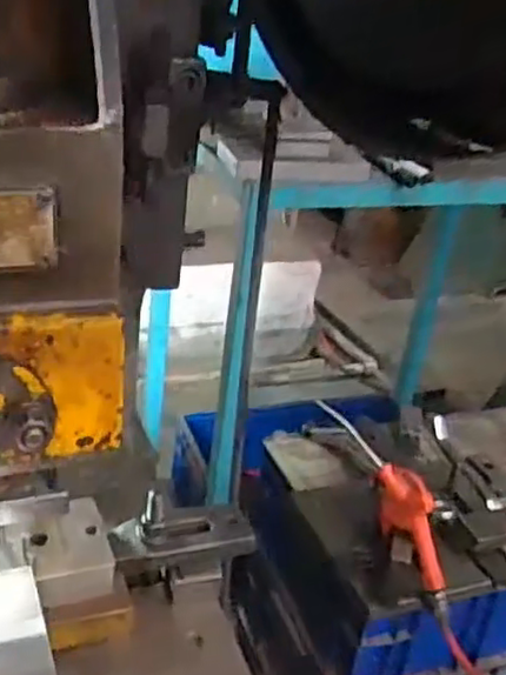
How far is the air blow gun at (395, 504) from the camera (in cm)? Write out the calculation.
Edge pixels: (332, 408), (438, 610)
Real size ≈ 24.4 cm
Size in the image = √((438 - 332)² + (610 - 408)²) = 228 px
Focal length ≈ 790 px
Depth = focal length × real size / size in the image = 790 × 24.4 / 228 = 84.5 cm
